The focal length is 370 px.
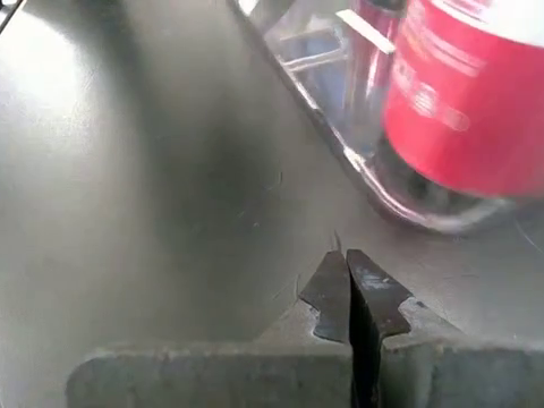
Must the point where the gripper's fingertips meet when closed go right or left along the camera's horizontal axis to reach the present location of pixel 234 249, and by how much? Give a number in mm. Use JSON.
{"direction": "left", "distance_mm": 34}

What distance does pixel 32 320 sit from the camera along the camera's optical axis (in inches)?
4.96

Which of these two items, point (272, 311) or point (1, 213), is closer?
point (272, 311)

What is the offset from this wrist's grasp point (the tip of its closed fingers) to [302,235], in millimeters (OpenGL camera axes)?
(-9, 8, -28)

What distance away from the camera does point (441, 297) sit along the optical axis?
11.6 cm

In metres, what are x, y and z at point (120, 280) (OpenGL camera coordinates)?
(-0.052, -0.027, -0.132)

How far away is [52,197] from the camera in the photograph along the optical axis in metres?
0.157

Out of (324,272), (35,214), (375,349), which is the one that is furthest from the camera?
(35,214)

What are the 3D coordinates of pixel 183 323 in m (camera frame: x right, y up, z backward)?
(-0.028, -0.039, -0.121)

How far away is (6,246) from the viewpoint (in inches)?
5.66

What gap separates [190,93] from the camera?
0.191 meters

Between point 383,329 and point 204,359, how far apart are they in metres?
0.038

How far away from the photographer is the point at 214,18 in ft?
0.767

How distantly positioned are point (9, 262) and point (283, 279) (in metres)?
0.100

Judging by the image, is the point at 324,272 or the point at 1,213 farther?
the point at 1,213

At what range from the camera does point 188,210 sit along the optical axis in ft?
0.483

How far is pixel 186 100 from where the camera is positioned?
0.617 ft

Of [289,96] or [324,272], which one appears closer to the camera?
[324,272]

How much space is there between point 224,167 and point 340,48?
4.06 inches

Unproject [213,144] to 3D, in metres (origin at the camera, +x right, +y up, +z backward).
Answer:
(-0.026, 0.027, -0.168)

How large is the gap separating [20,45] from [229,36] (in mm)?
124

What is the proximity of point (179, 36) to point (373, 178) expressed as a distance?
6.02 inches

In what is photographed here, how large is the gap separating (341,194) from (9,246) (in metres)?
0.126

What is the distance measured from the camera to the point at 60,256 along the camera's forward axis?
14.0 centimetres

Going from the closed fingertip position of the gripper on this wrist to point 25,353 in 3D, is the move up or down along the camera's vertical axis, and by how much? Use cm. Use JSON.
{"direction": "down", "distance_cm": 2.7}

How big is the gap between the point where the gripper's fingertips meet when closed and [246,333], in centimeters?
3.7

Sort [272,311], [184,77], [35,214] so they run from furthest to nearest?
[184,77]
[35,214]
[272,311]
